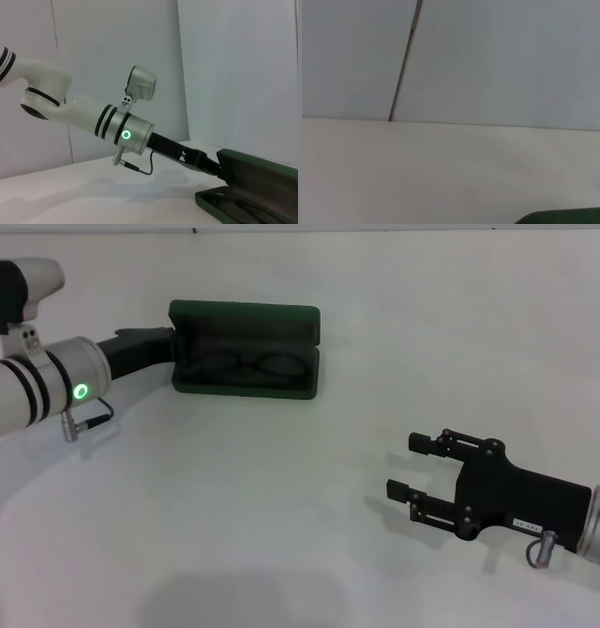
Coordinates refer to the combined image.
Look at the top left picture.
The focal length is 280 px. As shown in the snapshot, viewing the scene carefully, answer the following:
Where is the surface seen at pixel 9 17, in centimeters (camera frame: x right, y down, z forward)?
(-31.2, -20.8, 62.5)

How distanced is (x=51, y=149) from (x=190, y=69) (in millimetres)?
430

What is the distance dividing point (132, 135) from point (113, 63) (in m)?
0.405

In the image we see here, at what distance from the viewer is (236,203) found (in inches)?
15.28

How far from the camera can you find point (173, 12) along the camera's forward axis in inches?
32.39

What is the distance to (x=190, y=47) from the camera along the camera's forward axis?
790 mm

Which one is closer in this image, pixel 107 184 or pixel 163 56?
pixel 107 184

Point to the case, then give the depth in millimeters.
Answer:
[260,173], 357 millimeters

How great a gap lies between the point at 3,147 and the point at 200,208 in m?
0.483

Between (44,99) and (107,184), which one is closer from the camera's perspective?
(44,99)

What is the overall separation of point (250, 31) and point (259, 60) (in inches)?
2.60

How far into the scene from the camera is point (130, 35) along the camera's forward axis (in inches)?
30.15

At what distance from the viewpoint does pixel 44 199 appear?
502 millimetres

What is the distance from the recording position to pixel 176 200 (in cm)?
42.5

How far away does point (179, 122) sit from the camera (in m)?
0.866

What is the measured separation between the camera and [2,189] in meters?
0.569

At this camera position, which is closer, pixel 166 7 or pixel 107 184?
pixel 107 184

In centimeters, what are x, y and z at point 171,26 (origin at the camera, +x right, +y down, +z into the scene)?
(5.6, -25.1, 82.4)
